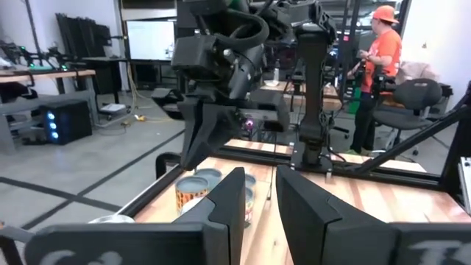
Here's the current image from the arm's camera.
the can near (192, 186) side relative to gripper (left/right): left
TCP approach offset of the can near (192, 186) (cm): 29.2
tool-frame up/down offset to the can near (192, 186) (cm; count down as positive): 19.0
